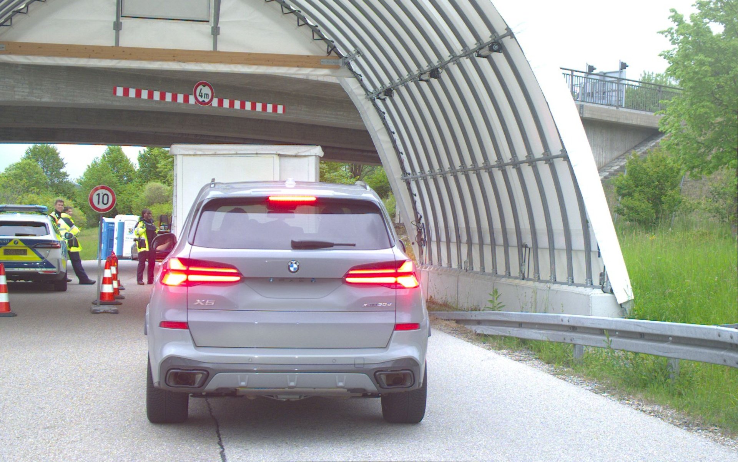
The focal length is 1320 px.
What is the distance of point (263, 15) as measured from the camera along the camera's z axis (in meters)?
26.2

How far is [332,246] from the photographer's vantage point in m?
8.81

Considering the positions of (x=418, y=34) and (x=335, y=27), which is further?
(x=335, y=27)

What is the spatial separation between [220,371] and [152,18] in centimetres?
1825

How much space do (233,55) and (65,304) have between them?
6.87 meters

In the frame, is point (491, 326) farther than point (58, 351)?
Yes

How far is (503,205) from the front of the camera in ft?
71.5

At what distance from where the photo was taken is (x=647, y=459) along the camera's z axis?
838 centimetres

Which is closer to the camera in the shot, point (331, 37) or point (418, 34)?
point (418, 34)

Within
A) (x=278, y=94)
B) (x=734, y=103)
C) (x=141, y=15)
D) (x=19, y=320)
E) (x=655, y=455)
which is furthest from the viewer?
(x=278, y=94)

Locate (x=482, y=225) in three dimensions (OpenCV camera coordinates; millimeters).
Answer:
(2057, -11, 23244)

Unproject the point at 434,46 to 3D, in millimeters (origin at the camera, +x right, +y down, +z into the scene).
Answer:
(1121, -2913, 21544)

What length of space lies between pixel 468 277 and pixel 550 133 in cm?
510

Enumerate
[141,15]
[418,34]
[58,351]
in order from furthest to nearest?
[141,15] > [418,34] > [58,351]

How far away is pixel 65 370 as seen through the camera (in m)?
12.6

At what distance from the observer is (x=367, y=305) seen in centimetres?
859

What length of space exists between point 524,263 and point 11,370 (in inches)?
427

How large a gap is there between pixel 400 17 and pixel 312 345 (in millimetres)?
14174

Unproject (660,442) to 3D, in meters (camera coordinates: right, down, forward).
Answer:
(2.02, 1.47, 9.05)

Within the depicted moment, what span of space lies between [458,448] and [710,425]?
2426 mm

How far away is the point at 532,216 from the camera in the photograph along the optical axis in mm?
20383

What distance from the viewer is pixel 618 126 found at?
4894 cm

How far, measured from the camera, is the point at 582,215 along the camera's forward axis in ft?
60.2
